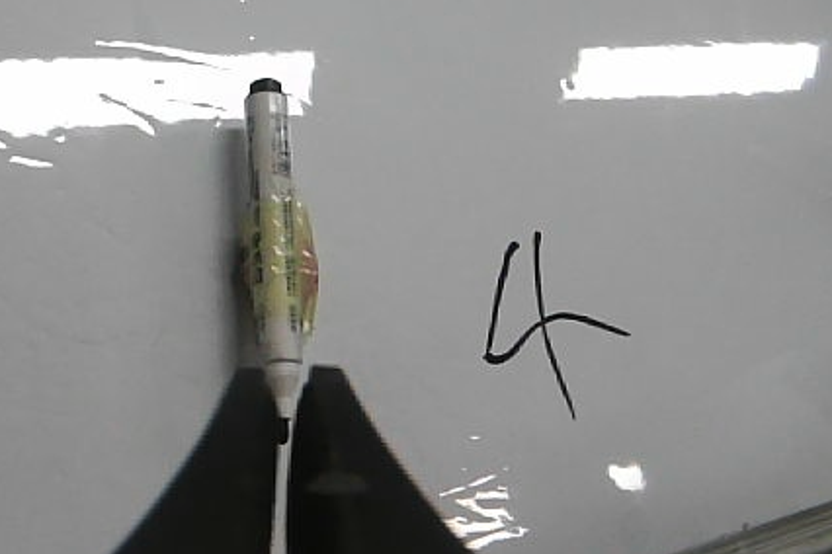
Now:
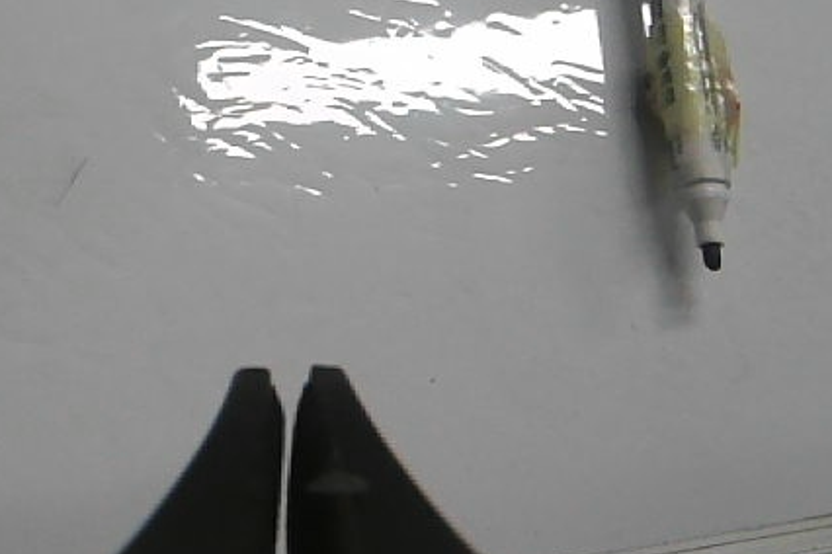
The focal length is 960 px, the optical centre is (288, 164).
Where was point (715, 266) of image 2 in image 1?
[283, 440]
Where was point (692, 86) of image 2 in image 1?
[277, 270]
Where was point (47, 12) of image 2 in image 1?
out of view
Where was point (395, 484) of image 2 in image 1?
on the gripper
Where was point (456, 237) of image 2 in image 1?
[53, 413]
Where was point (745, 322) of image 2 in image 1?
hidden
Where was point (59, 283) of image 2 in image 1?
out of view
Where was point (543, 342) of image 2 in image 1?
[130, 518]
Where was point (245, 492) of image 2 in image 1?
on the gripper
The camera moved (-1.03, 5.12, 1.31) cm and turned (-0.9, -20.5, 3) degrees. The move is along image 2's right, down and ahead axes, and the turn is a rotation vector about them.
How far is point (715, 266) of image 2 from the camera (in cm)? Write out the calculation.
In image 1: (283, 440)
Lens distortion: small
Without the rotation = (283, 440) rotated by (0.9, 20.5, -3) degrees = (656, 432)
Disparity in y = 432 - 266 = 166 px
Pixels from centre = 432 - 164 = 268 px
Depth = (focal length × move down - pixels from centre × move ahead) / disparity = (960 × 5.12 - 268 × 1.31) / 166 = (4915.2 - 351.08) / 166 = 4564.12 / 166 = 27.5 cm
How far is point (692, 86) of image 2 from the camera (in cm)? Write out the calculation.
In image 1: (277, 270)
Lens distortion: small
Without the rotation = (277, 270) rotated by (0.9, 20.5, -3) degrees = (640, 252)
Disparity in y = 252 - 86 = 166 px
Pixels from centre = 252 - 164 = 88 px
Depth = (focal length × move down - pixels from centre × move ahead) / disparity = (960 × 5.12 - 88 × 1.31) / 166 = (4915.2 - 115.28) / 166 = 4799.92 / 166 = 28.9 cm
